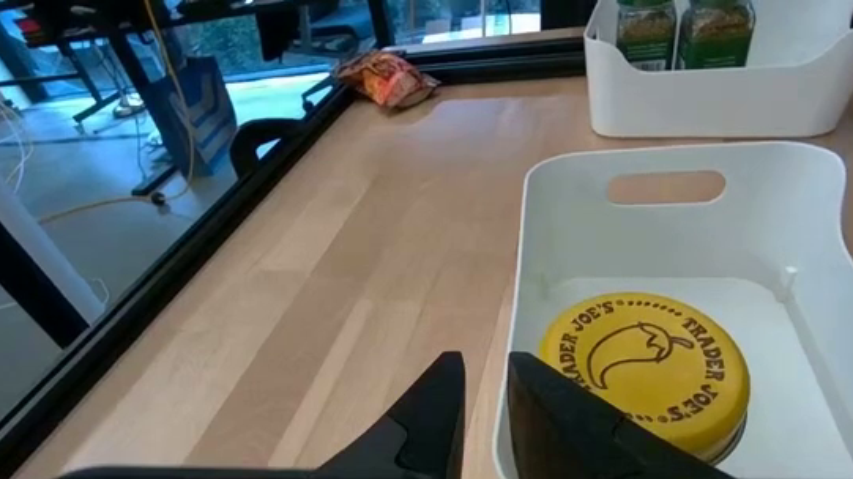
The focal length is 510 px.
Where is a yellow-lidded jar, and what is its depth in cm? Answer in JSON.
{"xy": [631, 344], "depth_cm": 13.1}
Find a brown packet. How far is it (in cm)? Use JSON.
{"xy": [379, 73], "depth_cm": 58.9}
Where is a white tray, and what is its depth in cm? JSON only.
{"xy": [778, 100], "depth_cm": 36.8}
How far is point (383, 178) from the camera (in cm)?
45.5
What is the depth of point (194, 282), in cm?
38.5
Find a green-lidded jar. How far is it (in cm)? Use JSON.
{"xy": [648, 57], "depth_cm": 40.1}
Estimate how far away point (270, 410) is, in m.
0.28
